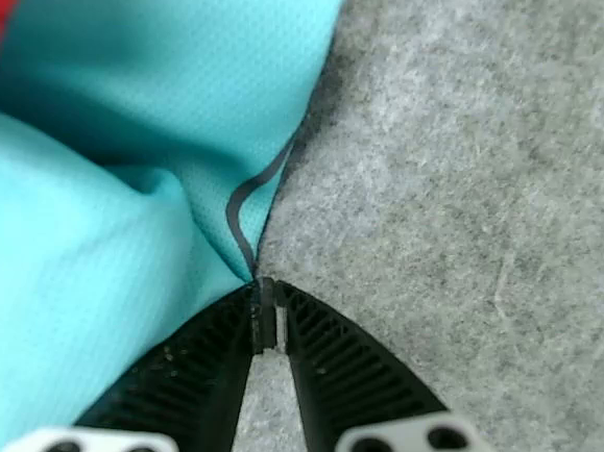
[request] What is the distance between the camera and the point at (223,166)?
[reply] Close to 10.9 cm.
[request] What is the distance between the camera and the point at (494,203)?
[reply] Close to 12.8 cm.
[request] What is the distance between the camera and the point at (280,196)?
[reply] Close to 12.4 cm.
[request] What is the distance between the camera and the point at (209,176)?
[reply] Close to 11.0 cm.
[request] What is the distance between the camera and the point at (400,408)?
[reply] Close to 8.4 cm.
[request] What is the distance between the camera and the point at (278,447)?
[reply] Close to 13.9 cm.
